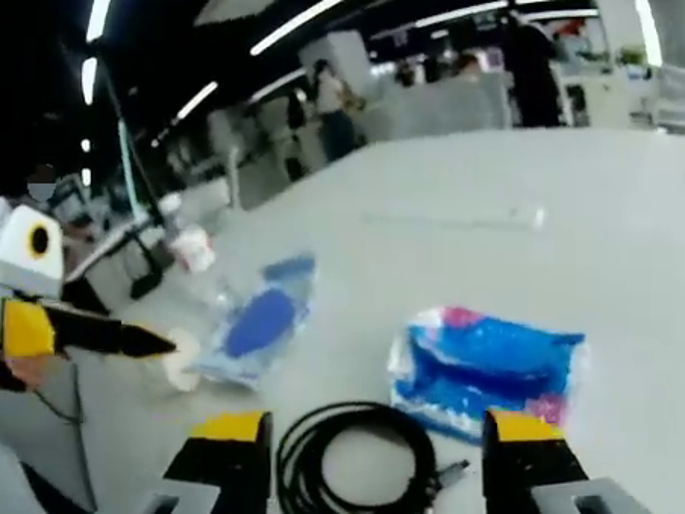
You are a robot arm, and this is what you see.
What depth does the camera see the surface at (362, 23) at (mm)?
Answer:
~3471 mm
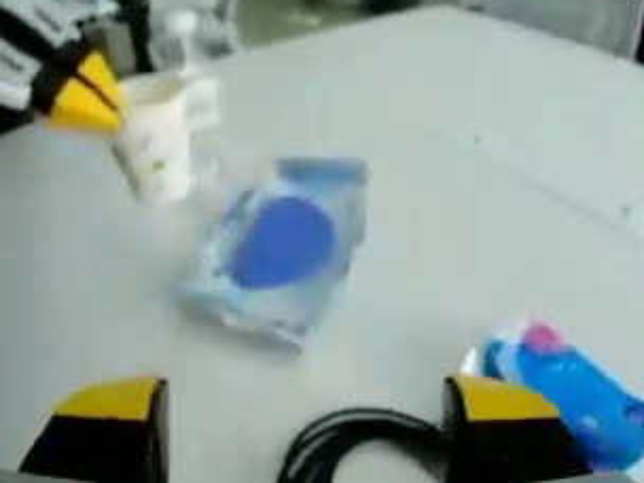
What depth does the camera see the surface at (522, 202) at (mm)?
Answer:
~414 mm
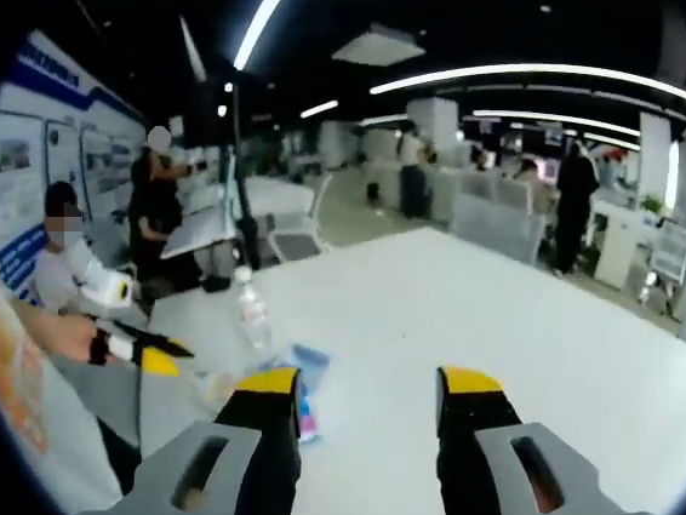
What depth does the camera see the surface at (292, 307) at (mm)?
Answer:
~662 mm
